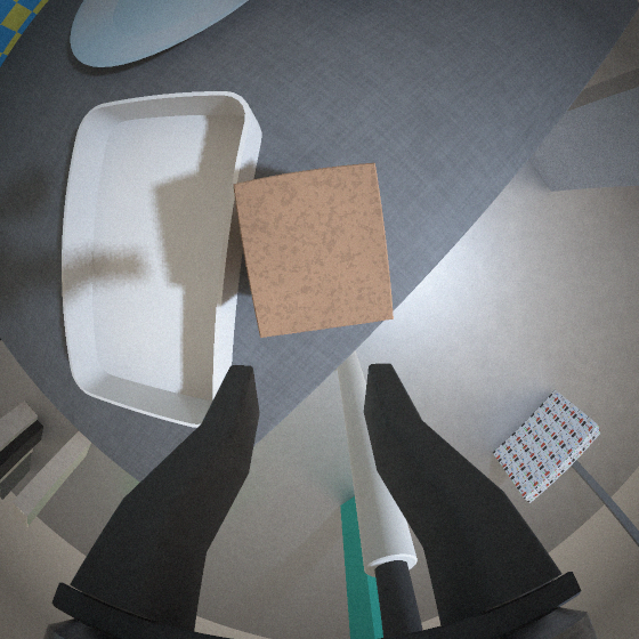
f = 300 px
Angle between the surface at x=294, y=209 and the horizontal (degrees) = 0
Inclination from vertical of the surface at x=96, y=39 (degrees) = 67
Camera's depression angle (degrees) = 74
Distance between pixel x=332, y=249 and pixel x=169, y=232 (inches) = 6.7
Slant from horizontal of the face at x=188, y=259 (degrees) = 0
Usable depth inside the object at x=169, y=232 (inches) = 1.7
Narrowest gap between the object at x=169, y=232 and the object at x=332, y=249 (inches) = 0.5
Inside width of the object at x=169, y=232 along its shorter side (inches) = 6.4
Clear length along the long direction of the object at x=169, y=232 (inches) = 10.7
